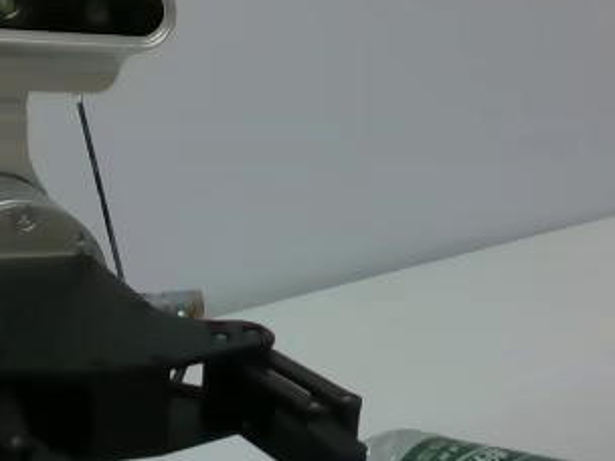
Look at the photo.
Question: How far is the surface at (595,162) to the surface at (419,81)? Answer in cm.
Answer: 14.5

Question: How far apart are the surface at (516,17) and the surface at (207,126) in real space, point to point? Answer in cm.
Answer: 22.6

Question: distance the surface at (452,219) and the surface at (526,130)
Answer in cm.
Answer: 8.1

Question: How far away does the surface at (154,83) sit from the point where this was shot? Answer in cm.
Answer: 80.5

Question: how far away is the surface at (516,17) from the camera in this shot
Answer in cm.
Answer: 85.4

Question: distance from camera to the surface at (526,130)? Answer in cm.
Answer: 87.2

